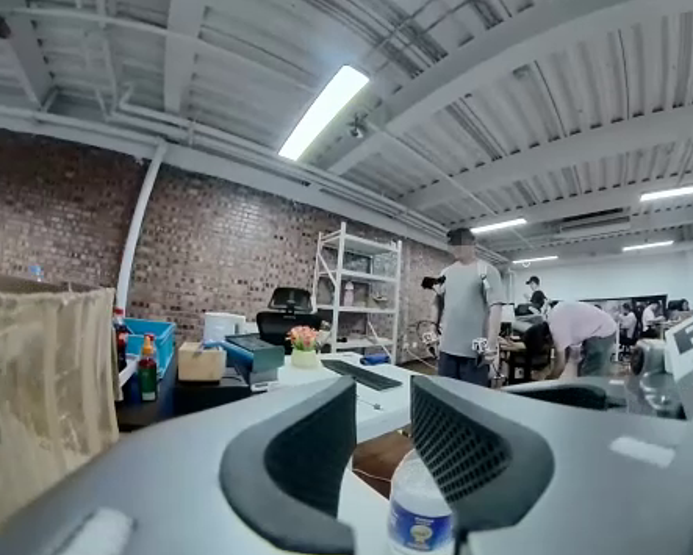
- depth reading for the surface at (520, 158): 2.16m
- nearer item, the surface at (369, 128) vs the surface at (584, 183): the surface at (369, 128)
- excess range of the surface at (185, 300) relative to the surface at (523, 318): 0.31m
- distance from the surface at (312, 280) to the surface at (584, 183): 4.32m
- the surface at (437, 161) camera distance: 2.74m
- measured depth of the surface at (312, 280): 3.18m
